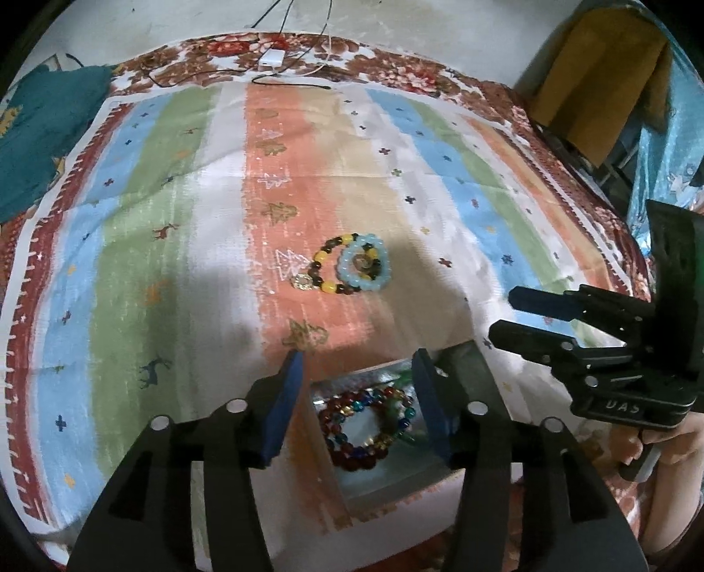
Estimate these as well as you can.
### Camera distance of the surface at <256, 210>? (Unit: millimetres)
~292 millimetres.

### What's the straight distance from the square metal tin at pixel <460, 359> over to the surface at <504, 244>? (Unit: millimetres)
~282 millimetres.

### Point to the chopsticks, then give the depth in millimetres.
Not visible.

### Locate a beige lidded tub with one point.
Not visible.

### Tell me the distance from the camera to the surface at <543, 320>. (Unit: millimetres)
~319 millimetres.

